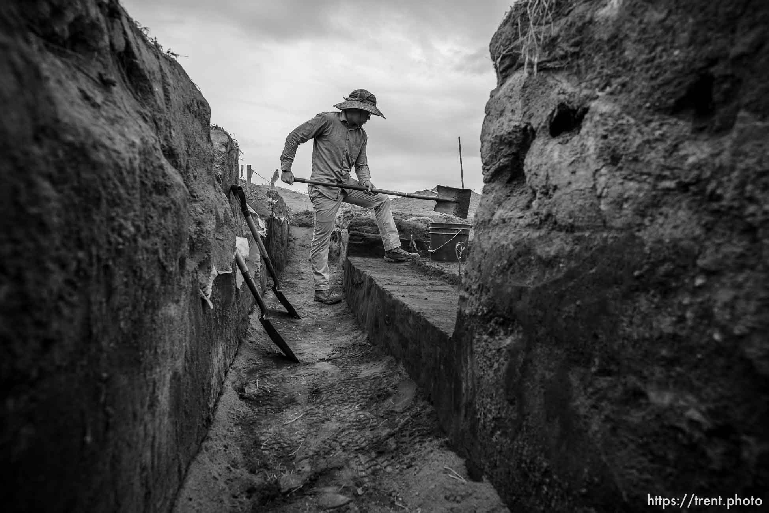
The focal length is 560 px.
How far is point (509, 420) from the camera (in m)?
1.82
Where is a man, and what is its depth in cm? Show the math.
Position in the image: (336, 167)
Endpoints: (336, 105), (340, 300)
Size in the image = sqrt((340 - 336)^2 + (300 - 105)^2) = 195 px
Real size ≈ 153.5 cm
Depth = focal length * real size / size in the image = 560 * 153.5 / 195 = 440.8 cm
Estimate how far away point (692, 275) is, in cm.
141.1
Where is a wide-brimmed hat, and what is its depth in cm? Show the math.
Position in the image: (361, 102)
Endpoints: (334, 105), (384, 115)
Size in the image = sqrt((384 - 334)^2 + (115 - 105)^2) = 51 px
Real size ≈ 39.3 cm
Depth = focal length * real size / size in the image = 560 * 39.3 / 51 = 431.5 cm
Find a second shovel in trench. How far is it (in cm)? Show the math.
Position in the image: (264, 251)
Endpoints: (234, 185), (296, 317)
Size in the image = sqrt((296 - 234)^2 + (317 - 185)^2) = 146 px
Real size ≈ 96.0 cm
Depth = focal length * real size / size in the image = 560 * 96.0 / 146 = 368.2 cm
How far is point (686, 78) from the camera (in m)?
1.47
